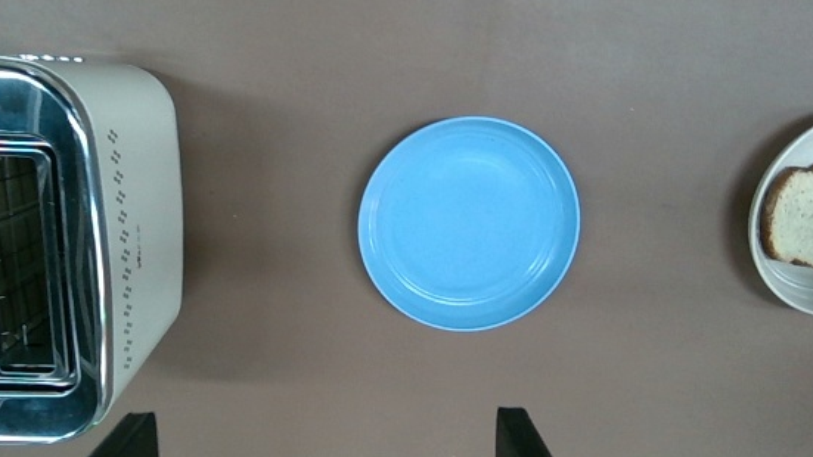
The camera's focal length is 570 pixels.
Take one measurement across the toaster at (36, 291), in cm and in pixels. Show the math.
True size ≈ 24.6 cm
Edge pixels: (36, 56), (36, 441)
Apparent size = 441 - 56 = 385 px
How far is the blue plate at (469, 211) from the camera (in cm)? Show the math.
True size ≈ 19.7 cm
Edge pixels: (359, 224), (579, 224)
Apparent size = 579 - 359 = 220 px
Depth = focal length * true size / apparent size = 570 * 19.7 / 220 = 51.0 cm
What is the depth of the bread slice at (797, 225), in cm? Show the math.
True size ≈ 9.2 cm
Edge pixels: (797, 168), (797, 264)
Apparent size = 264 - 168 = 96 px
Depth = focal length * true size / apparent size = 570 * 9.2 / 96 = 54.6 cm
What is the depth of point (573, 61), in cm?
50.1
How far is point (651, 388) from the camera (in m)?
0.576
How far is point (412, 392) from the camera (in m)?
0.570
